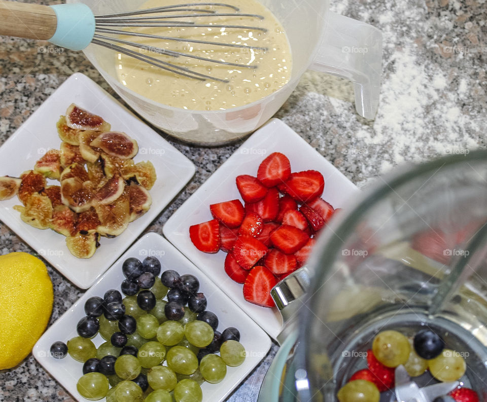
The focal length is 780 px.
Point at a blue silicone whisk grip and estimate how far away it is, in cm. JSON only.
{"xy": [73, 26], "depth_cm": 51.9}
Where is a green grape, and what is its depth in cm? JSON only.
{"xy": [391, 348], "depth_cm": 47.1}
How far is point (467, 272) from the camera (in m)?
0.481
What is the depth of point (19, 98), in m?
0.661
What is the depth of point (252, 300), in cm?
59.3
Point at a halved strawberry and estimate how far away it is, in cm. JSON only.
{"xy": [259, 286], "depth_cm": 59.3}
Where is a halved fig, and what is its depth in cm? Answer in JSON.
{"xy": [116, 144], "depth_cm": 62.5}
